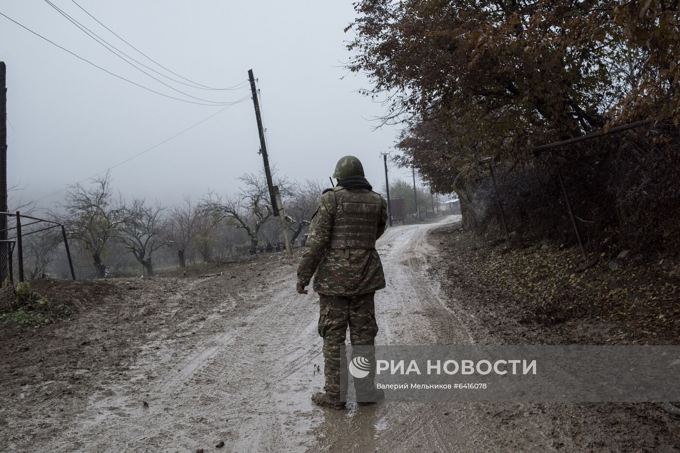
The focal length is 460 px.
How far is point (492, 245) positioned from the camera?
45.8ft

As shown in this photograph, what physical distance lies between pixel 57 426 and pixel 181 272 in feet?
56.4

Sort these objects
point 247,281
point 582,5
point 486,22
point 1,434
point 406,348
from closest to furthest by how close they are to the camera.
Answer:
point 1,434 → point 406,348 → point 582,5 → point 486,22 → point 247,281

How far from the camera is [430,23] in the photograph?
8.00m

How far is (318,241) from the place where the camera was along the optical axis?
13.1ft

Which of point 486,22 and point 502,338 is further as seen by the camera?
point 486,22

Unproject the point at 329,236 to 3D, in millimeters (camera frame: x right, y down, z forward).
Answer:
(-95, 87, 4039)

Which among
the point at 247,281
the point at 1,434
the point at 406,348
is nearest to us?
the point at 1,434

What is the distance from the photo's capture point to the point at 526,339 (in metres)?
5.49

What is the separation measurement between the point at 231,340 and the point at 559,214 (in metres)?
7.13

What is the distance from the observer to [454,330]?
6.18 meters

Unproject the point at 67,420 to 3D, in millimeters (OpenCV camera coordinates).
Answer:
(-2268, 1621, 3865)

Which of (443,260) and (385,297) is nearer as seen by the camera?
(385,297)

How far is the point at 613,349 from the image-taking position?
4.64 metres

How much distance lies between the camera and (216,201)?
43.8 meters

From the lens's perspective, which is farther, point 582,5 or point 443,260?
point 443,260

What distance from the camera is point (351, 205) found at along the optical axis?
158 inches

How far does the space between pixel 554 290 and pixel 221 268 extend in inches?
546

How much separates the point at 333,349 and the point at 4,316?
6.46 metres

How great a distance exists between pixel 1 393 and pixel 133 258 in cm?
6595

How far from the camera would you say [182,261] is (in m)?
45.4

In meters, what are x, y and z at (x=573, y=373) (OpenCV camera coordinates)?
(2.14, 1.35, 4.25)

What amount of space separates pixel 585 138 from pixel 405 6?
4.31 m
